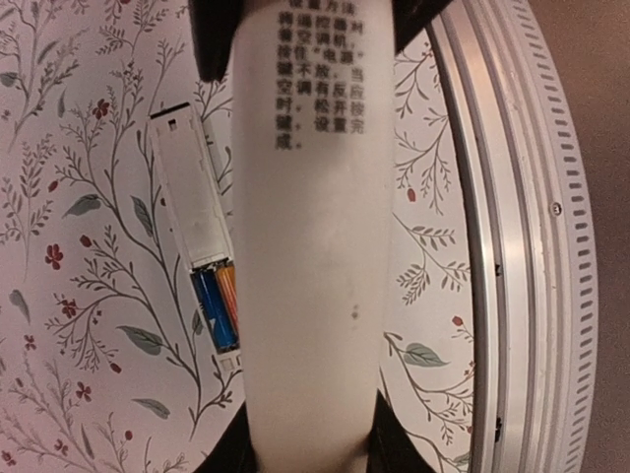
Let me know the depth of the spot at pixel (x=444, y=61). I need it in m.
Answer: 0.216
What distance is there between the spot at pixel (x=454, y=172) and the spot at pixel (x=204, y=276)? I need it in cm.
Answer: 16.8
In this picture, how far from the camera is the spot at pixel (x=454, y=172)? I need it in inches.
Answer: 8.2
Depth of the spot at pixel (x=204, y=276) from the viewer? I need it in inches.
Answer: 6.6
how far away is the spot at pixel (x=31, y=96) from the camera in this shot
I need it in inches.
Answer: 7.2
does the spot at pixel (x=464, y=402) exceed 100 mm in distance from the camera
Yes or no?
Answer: Yes
